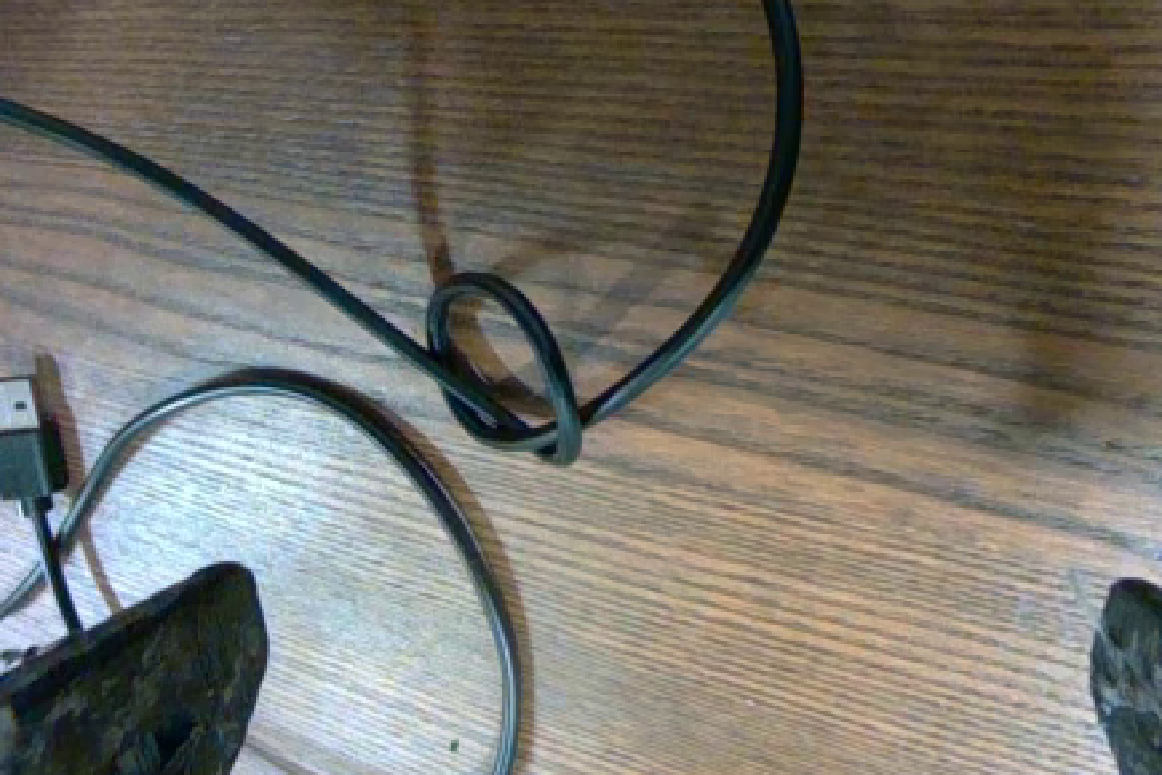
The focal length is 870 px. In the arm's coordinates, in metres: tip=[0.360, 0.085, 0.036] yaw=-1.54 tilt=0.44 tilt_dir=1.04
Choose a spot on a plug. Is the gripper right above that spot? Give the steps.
Plug: at (20, 444)
Spot straight below the gripper: (795, 468)
Offset right in the image ≈ -0.191 m
Offset up in the image ≈ -0.022 m, after correcting for the viewing angle (in raw pixels, the point is above the landing spot)
Image right, in the arm's axes = (cos(yaw), sin(yaw)) = (cos(-1.54), sin(-1.54)) = (0.031, -1.000)
Image up, in the arm's axes = (-sin(yaw), cos(yaw)) = (1.000, 0.031)
Move = offset right * image right + offset up * image up = -0.191 * (0.031, -1.000) + (-0.022) * (1.000, 0.031) = (-0.028, 0.190) m
Target = tip + move = (0.360, 0.085) + (-0.028, 0.190) = (0.332, 0.275) m
Distance to move = sqrt((-0.028)^2 + 0.190^2) = 0.192 m
Lined up (within 0.02 m)? 0.192 >= 0.02, so no
